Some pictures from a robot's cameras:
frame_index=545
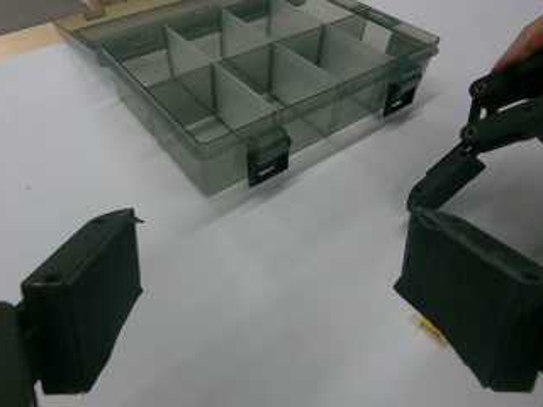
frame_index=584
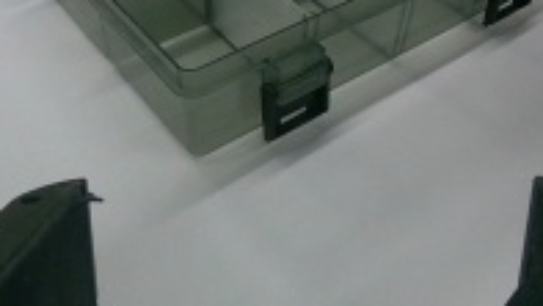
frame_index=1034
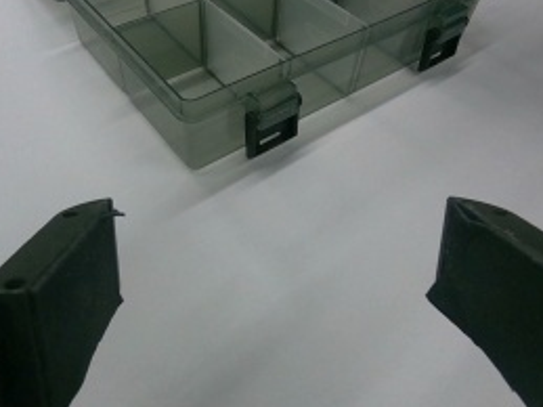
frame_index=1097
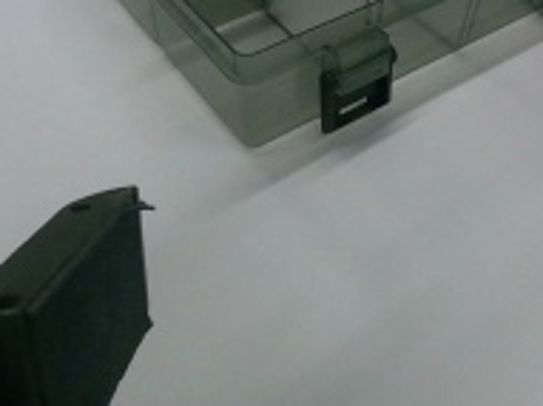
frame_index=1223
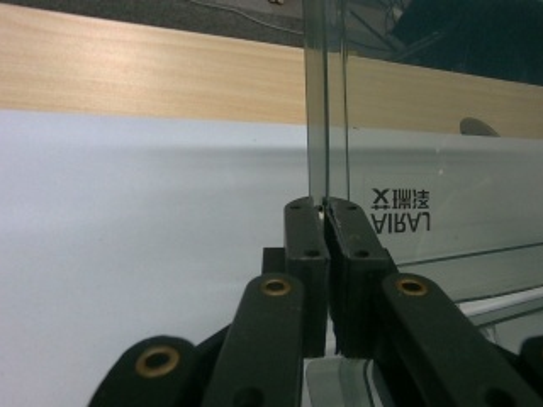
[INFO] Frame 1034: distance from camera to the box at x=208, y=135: 19cm
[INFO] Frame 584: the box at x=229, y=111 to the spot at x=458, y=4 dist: 11cm
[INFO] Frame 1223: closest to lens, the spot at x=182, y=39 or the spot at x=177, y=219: The spot at x=177, y=219
